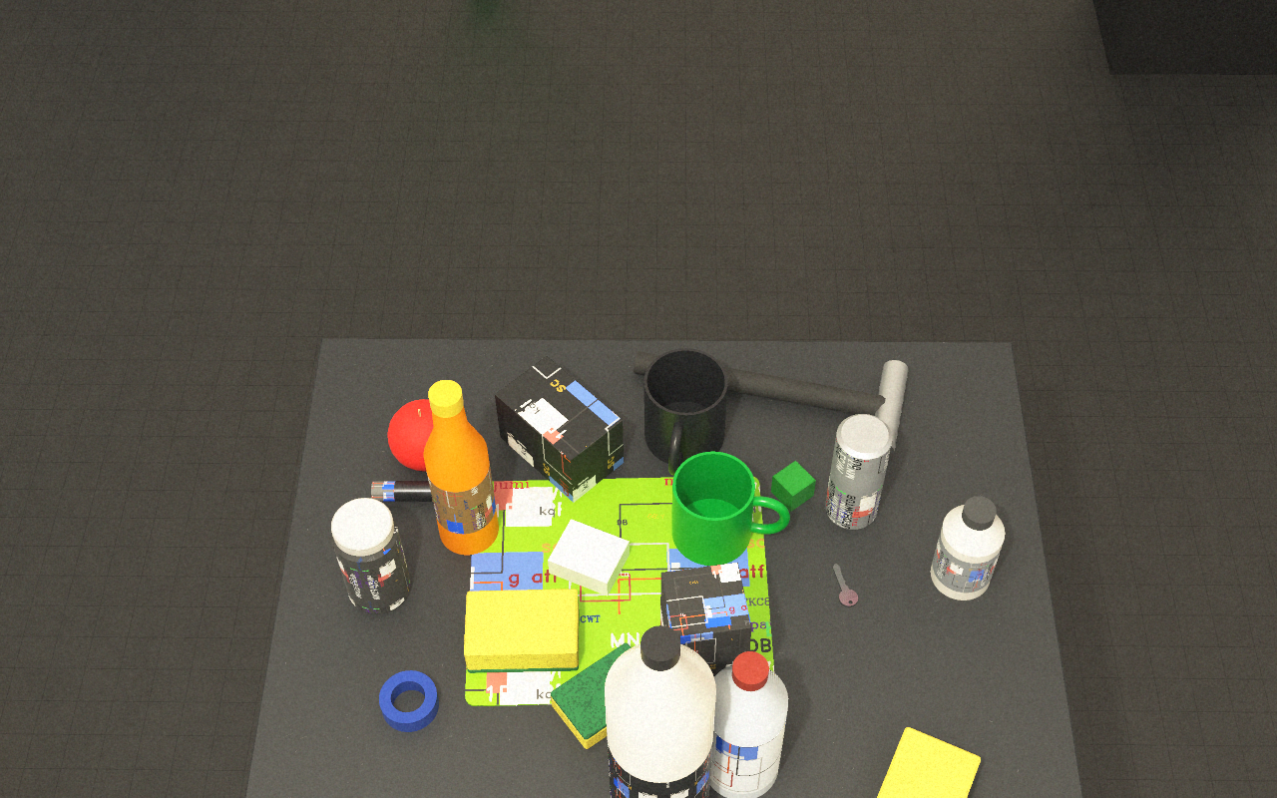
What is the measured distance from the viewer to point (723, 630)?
4.391ft

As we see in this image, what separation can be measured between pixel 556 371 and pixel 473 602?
0.855ft

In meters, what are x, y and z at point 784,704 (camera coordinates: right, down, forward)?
(0.123, 0.258, 1.353)

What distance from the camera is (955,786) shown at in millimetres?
1415

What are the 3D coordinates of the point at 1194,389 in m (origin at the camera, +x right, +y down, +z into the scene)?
(0.954, -0.016, 2.753)

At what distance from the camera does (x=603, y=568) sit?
156.2 cm

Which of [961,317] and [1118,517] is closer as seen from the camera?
[1118,517]

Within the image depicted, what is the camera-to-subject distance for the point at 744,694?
1.32 meters

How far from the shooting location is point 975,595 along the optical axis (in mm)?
1565

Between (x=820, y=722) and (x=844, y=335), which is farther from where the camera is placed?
(x=844, y=335)

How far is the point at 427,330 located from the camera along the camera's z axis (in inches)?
111.95

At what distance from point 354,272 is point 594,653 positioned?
60.72 inches

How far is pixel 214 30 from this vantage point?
130.78 inches

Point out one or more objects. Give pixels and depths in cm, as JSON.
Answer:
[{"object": "block", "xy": [793, 486], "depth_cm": 161.4}, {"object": "jar", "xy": [370, 556], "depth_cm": 148.1}]

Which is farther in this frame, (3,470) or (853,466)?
(3,470)

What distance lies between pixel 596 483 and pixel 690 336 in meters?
1.21

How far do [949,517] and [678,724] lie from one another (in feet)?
1.37

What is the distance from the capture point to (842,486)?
5.124 ft
